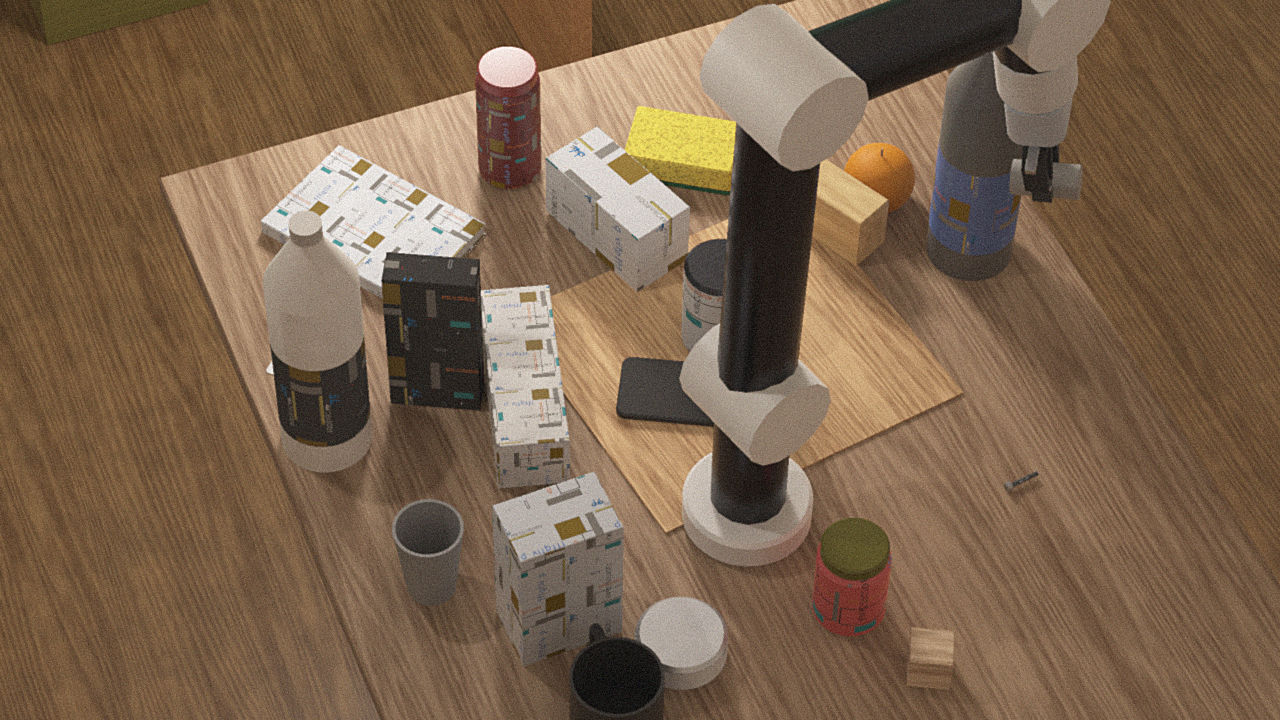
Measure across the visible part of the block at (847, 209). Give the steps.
Actual span ~ 7.5 cm
Endpoints: (824, 244), (864, 184)
Span in pixels = sqrt((864 - 824)**2 + (244 - 184)**2) = 72 px
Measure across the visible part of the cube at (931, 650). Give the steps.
Actual span ~ 5.3 cm
Endpoints: (928, 687), (933, 629)
Span in pixels = sqrt((933 - 928)**2 + (687 - 629)**2) = 58 px
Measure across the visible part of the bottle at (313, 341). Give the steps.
Actual span ~ 8.6 cm
Endpoints: (270, 345), (363, 337)
Span in pixels = sqrt((363 - 270)**2 + (345 - 337)**2) = 93 px
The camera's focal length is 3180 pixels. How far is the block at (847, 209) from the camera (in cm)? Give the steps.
Depth = focal length * actual span / span in pixels = 3180 * 7.5 / 72 = 331.2 cm
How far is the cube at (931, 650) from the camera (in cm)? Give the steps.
Depth = focal length * actual span / span in pixels = 3180 * 5.3 / 58 = 290.6 cm
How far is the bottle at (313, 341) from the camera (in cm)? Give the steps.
Depth = focal length * actual span / span in pixels = 3180 * 8.6 / 93 = 294.1 cm
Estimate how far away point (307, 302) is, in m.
2.87
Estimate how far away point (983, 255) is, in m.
3.19
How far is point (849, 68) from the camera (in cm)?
257.2
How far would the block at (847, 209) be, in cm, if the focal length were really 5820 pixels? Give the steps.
Depth = focal length * actual span / span in pixels = 5820 * 7.5 / 72 = 606.2 cm
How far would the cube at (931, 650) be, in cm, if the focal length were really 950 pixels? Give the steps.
Depth = focal length * actual span / span in pixels = 950 * 5.3 / 58 = 86.8 cm
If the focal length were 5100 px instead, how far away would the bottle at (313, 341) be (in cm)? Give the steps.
Depth = focal length * actual span / span in pixels = 5100 * 8.6 / 93 = 471.6 cm
